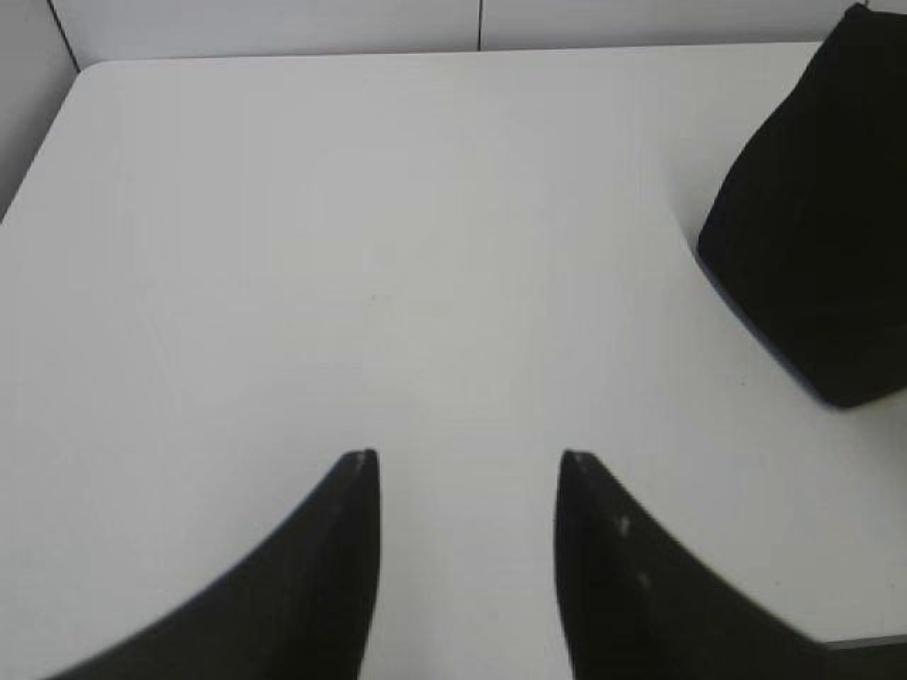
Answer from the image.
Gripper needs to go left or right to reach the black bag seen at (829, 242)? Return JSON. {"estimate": "right"}
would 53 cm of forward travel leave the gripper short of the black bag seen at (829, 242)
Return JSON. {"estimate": false}
